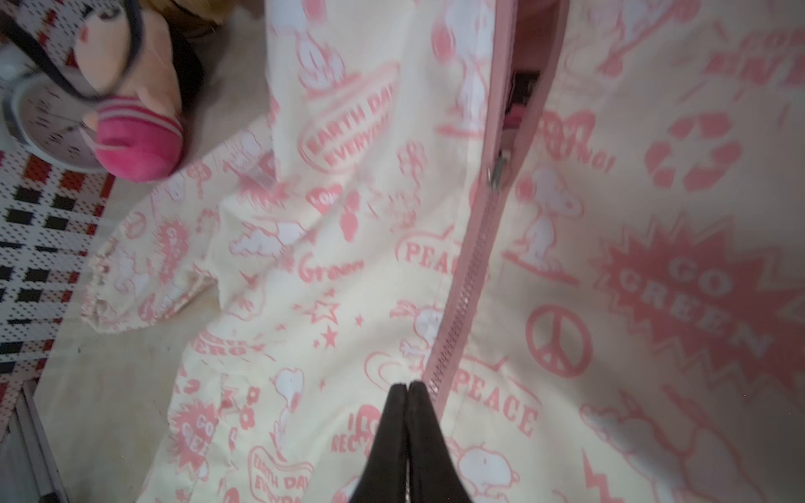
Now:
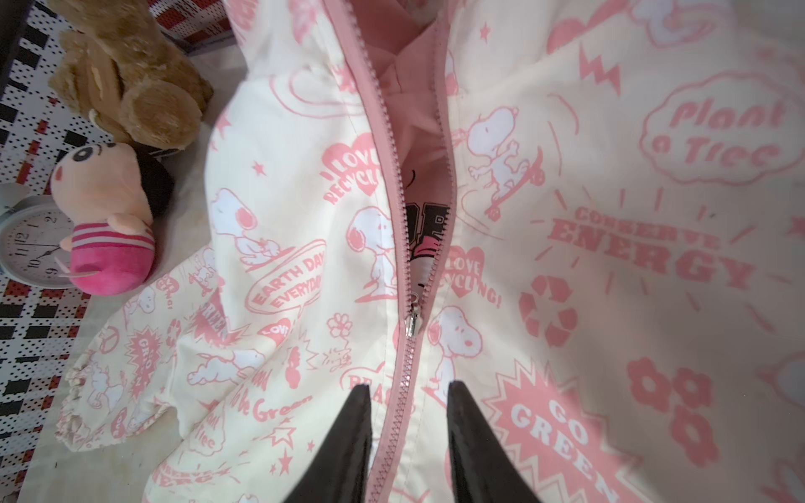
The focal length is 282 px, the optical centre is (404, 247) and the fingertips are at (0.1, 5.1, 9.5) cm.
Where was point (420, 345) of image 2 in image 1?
[503, 203]
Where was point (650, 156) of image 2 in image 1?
out of view
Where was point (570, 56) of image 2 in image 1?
out of view
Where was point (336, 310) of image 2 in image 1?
[409, 137]
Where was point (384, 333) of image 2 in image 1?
[460, 185]
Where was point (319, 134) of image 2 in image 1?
out of view
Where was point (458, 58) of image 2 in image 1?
out of view
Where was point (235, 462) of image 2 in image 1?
[271, 339]
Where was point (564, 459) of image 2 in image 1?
[682, 321]
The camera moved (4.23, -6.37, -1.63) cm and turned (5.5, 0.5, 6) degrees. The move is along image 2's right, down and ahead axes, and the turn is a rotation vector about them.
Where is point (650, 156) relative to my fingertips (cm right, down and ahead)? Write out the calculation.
Match in image 1: out of view, so can't triangulate
Depth by eye ≈ 10.6 cm
Right of the camera ≈ 9.3 cm
Down from the camera ≈ -3.2 cm
Offset = (right, down, depth) - fingertips = (9.3, -3.2, 10.6) - (0.1, 5.1, 9.5) = (9.2, -8.3, 1.1) cm
Is that point where the fingertips would close? no
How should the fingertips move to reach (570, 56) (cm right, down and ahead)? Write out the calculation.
Match in image 1: out of view, so can't triangulate
Depth by eye ≈ 11.7 cm
Right of the camera ≈ 6.9 cm
Down from the camera ≈ -7.4 cm
Offset = (right, down, depth) - fingertips = (6.9, -7.4, 11.7) - (0.1, 5.1, 9.5) = (6.8, -12.5, 2.2) cm
Is that point where the fingertips would close? no
